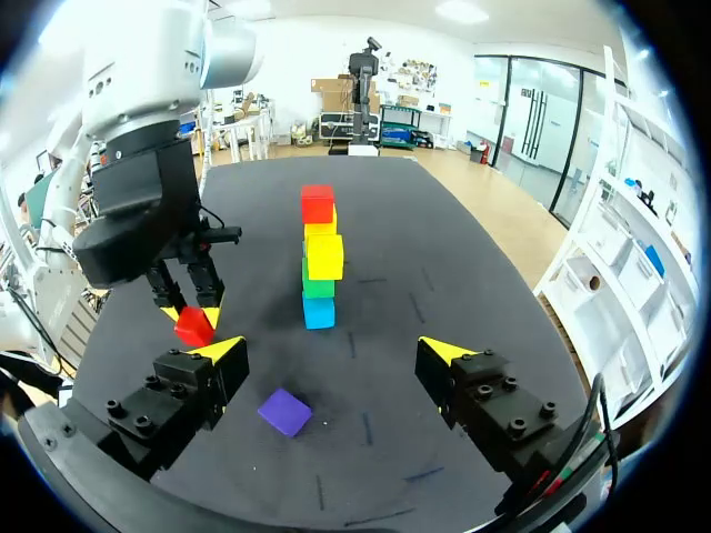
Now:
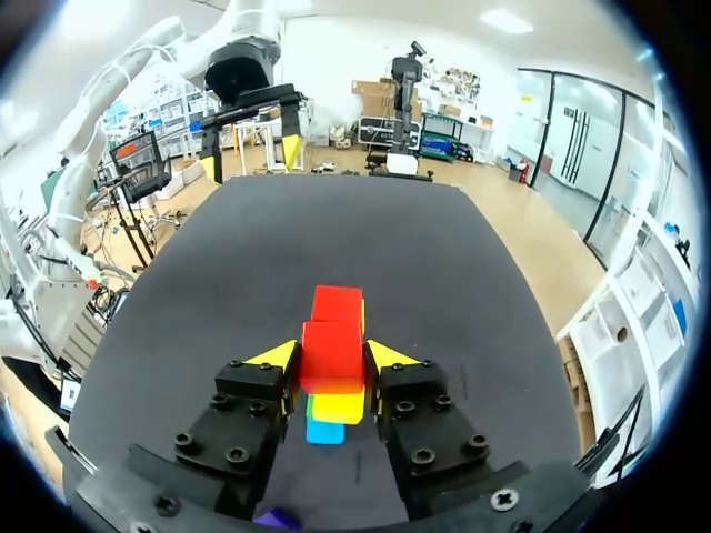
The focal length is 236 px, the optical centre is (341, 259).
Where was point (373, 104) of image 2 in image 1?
[332, 100]
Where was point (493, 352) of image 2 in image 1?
[449, 260]
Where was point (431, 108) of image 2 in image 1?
[389, 99]
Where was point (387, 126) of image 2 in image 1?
[346, 120]
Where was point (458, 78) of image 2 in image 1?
[415, 69]
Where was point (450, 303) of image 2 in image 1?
[406, 230]
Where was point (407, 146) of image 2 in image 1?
[366, 136]
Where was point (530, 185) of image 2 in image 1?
[492, 165]
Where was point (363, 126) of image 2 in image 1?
[324, 122]
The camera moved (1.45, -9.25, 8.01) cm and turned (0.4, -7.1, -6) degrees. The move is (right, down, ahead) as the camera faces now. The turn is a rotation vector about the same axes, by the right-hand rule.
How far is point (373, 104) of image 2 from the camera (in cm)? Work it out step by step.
Same point in image 1: (332, 100)
Lens distortion: too large to triangulate
Depth by eye ≈ 309.8 cm
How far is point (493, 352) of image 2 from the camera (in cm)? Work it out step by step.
Same point in image 1: (449, 260)
Lens distortion: too large to triangulate
Depth by eye ≈ 22.8 cm
